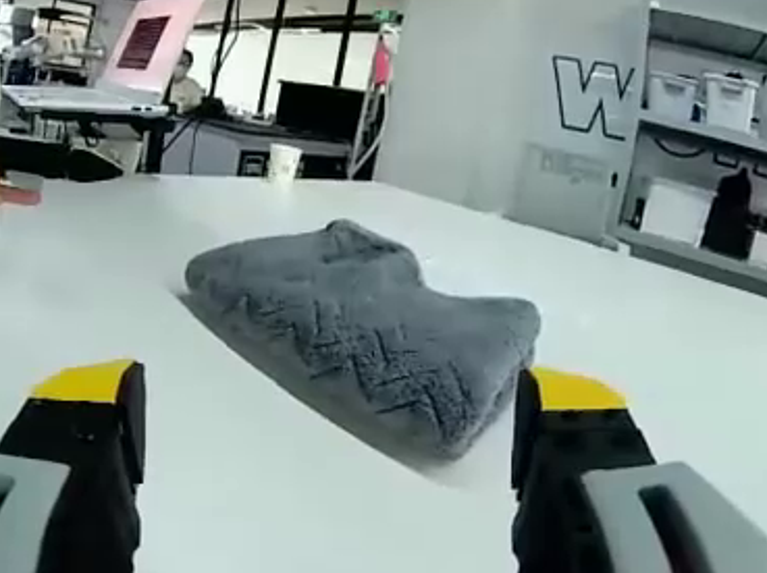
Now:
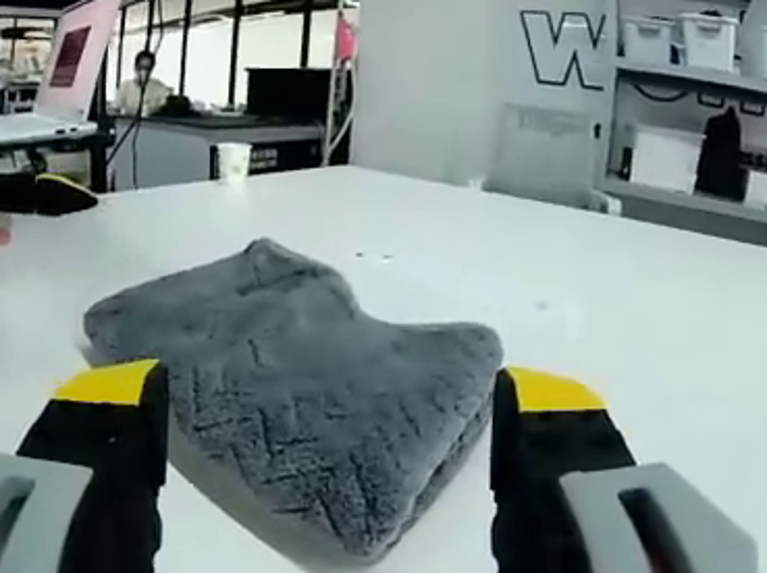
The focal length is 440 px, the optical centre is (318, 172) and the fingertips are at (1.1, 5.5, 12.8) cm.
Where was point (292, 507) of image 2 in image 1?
[402, 402]
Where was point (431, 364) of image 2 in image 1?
[492, 318]
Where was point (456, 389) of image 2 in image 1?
[514, 333]
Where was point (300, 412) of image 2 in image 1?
[405, 334]
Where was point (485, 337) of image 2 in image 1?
[531, 307]
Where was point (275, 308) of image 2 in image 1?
[361, 271]
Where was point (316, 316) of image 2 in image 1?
[397, 280]
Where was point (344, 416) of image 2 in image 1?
[439, 339]
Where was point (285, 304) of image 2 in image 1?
[370, 268]
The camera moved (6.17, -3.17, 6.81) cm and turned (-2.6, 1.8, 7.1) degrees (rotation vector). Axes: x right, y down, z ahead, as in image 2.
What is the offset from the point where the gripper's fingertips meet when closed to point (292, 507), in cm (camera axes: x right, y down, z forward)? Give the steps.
Same point in image 1: (402, 402)
Lens distortion: too large to triangulate
Depth by eye ≈ 14.1 cm
Right of the camera ≈ -1.1 cm
Down from the camera ≈ 13.7 cm
Offset = (right, down, depth) - fingertips = (-1.1, 13.7, 14.1) - (1.1, 5.5, 12.8) = (-2.2, 8.2, 1.3) cm
Between the fingers? no
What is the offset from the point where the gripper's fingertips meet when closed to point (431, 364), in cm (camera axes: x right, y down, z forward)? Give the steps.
Same point in image 1: (492, 318)
Lens distortion: noticeable, but triangulation still works here
Corrected for the turn = (492, 318) rotated by (2.6, -1.8, -7.1) degrees = (489, 273)
Parallax in y = 273 - 364 = -91 px
Pixels from centre = 273 - 172 = 101 px
Depth = (focal length × move down - pixels from centre × move ahead) / parallax = (440 × (-3.17) - 101 × 6.81) / (-91) = (-1394.8 - 687.81) / (-91) = -2082.61 / (-91) = 22.9 cm
Right of the camera ≈ 6.5 cm
Down from the camera ≈ 11.0 cm
Offset = (right, down, depth) - fingertips = (6.5, 11.0, 22.9) - (1.1, 5.5, 12.8) = (5.4, 5.5, 10.1) cm
Between the fingers? no
